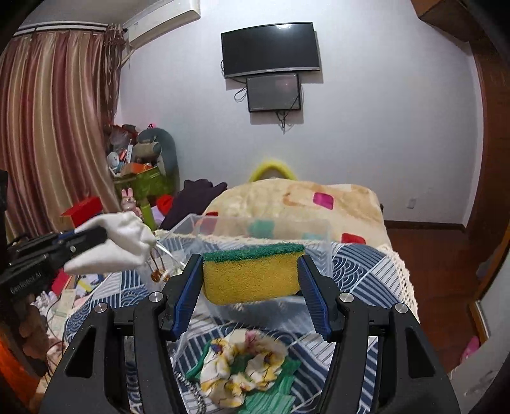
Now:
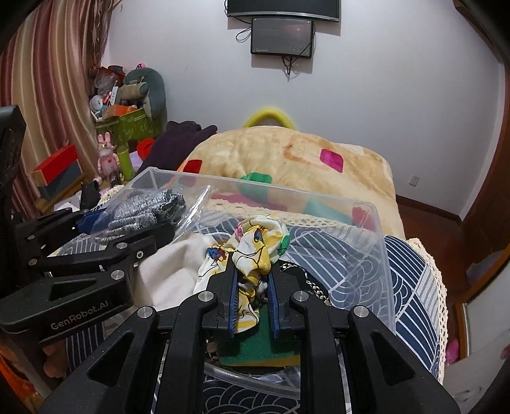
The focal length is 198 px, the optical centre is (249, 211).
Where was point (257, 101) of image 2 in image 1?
[259, 156]
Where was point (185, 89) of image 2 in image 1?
[194, 149]
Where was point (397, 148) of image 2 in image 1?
[389, 176]
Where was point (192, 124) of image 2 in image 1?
[205, 182]
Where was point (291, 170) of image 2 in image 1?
[289, 213]
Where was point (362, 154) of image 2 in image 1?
[350, 190]
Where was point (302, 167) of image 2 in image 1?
[299, 210]
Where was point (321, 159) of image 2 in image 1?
[314, 201]
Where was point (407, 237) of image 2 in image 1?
[412, 257]
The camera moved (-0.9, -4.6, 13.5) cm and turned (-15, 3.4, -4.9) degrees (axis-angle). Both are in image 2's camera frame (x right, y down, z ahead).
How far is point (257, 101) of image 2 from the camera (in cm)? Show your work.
Match in image 1: (259, 156)
Lens distortion: too large to triangulate
Estimated depth ≈ 126.2 cm
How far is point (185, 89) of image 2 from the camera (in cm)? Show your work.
Match in image 1: (194, 149)
Lens distortion: too large to triangulate
Estimated depth ≈ 131.1 cm
